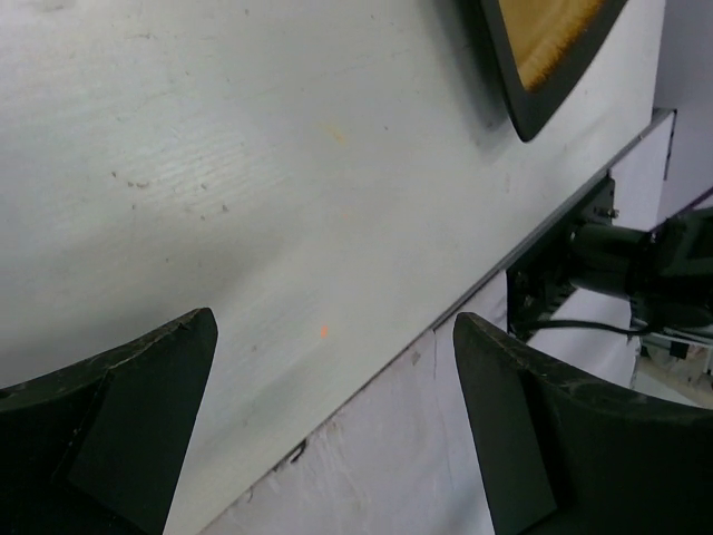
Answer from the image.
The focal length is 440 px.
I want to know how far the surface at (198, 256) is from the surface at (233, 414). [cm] 7.7 cm.
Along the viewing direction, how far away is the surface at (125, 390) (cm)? 9.3 cm.
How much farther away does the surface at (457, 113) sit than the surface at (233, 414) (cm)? 5.5 cm.
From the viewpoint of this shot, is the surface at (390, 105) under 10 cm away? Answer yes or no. No.
